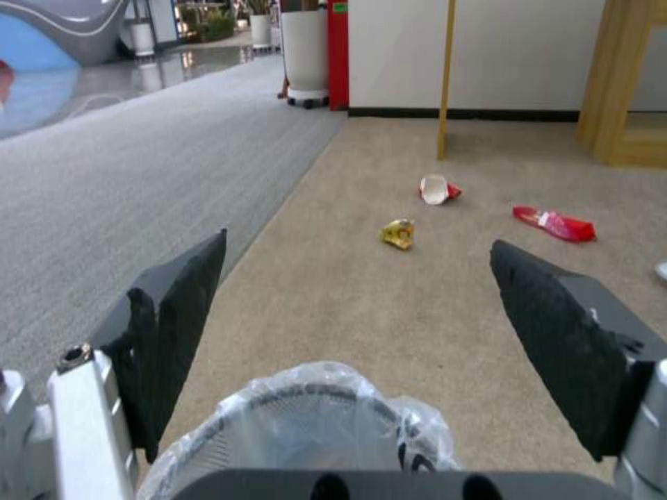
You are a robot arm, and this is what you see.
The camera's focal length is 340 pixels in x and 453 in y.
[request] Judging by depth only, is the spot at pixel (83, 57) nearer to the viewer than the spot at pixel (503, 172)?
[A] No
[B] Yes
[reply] A
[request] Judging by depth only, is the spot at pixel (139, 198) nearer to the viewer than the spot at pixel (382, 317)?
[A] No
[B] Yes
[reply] A
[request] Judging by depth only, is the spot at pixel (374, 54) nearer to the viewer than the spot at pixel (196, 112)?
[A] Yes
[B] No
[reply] A
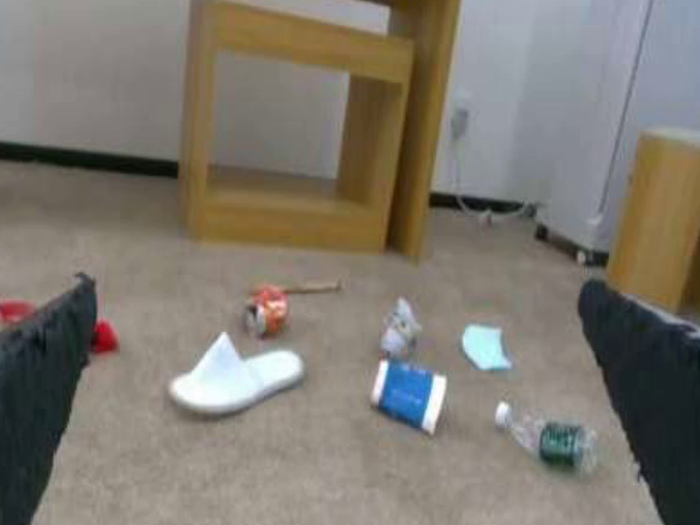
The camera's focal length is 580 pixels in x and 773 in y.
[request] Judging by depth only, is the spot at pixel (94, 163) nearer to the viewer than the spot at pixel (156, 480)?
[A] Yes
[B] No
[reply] B
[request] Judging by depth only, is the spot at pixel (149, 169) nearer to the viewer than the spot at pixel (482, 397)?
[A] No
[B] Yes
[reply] A
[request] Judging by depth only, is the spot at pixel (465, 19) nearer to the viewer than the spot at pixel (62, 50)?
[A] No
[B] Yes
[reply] A
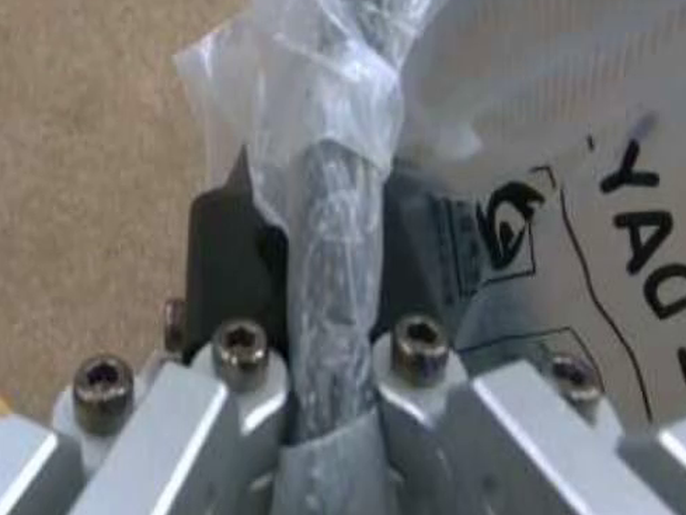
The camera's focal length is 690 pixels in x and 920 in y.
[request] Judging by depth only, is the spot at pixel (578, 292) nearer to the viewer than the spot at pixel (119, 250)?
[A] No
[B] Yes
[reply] B
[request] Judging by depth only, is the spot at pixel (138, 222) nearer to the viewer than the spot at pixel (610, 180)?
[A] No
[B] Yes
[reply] A
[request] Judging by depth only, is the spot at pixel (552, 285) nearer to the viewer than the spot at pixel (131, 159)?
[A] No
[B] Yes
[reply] B
